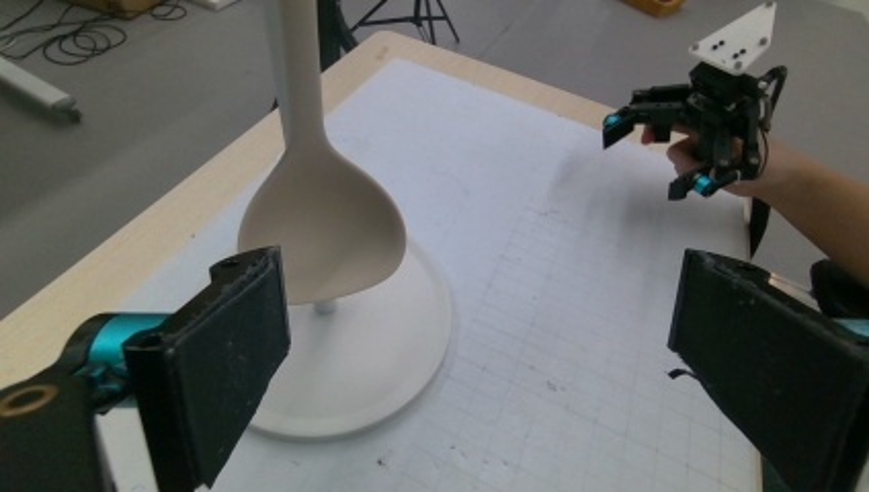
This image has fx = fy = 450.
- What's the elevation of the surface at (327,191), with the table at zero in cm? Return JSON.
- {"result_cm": 16.4}
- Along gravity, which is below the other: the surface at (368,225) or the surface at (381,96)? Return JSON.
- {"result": "surface at (381,96)"}
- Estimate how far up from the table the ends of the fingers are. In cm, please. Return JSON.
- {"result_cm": 24.2}
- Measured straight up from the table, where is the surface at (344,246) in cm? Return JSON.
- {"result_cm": 13.5}
